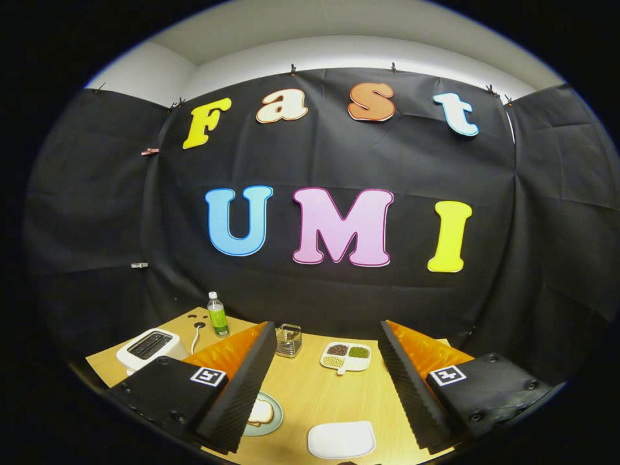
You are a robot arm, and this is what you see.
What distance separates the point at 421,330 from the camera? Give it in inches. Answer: I'd estimate 27.1 in.
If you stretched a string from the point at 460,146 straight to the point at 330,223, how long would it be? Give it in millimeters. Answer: About 649 mm.
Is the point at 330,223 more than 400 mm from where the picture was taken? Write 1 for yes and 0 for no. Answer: 1
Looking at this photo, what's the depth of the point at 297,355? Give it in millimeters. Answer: Roughly 596 mm.
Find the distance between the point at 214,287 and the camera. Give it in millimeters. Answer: Depth: 887 mm.
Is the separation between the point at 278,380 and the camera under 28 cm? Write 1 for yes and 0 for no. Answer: 0
